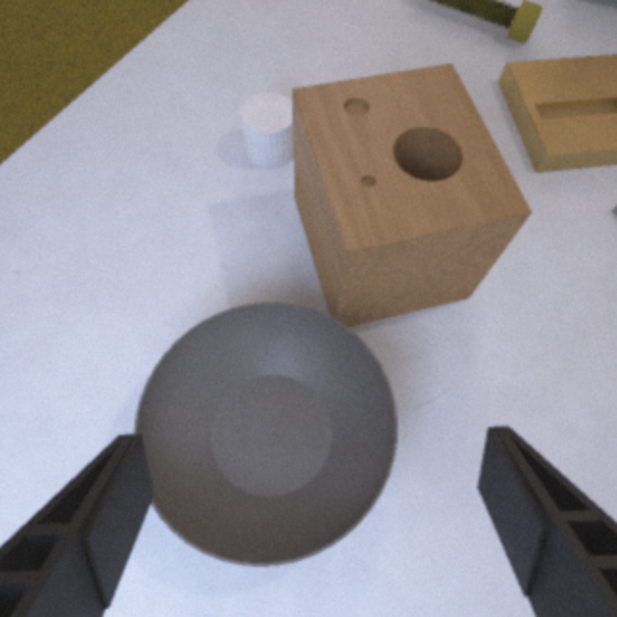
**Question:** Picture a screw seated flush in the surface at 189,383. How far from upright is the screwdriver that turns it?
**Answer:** approx. 46 deg

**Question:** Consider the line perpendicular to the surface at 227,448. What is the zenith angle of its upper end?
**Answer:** approx. 0 deg

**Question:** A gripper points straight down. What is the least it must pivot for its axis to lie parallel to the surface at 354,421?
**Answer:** approx. 49 deg

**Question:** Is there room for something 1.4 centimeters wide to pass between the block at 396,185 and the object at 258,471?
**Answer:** no

